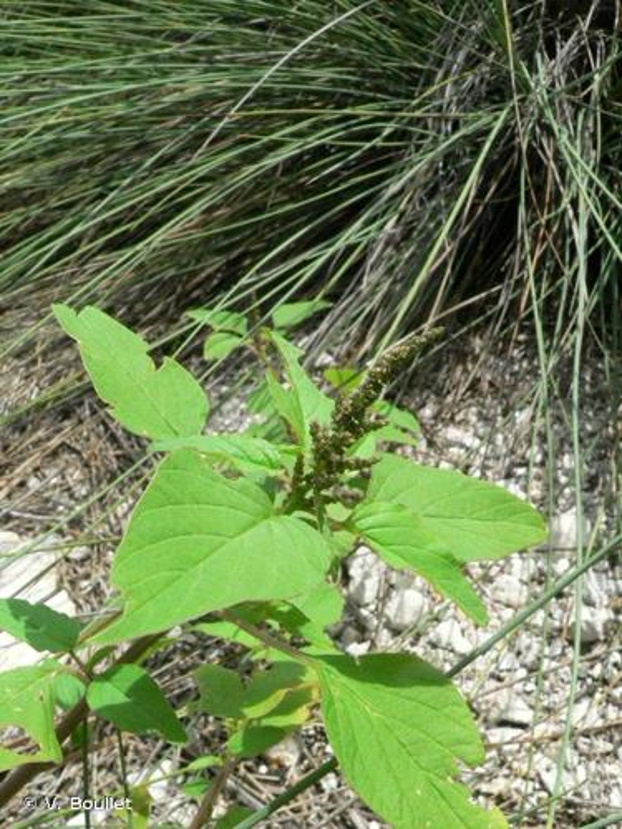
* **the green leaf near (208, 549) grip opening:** 5.0cm.
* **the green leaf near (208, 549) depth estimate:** 37.5cm.
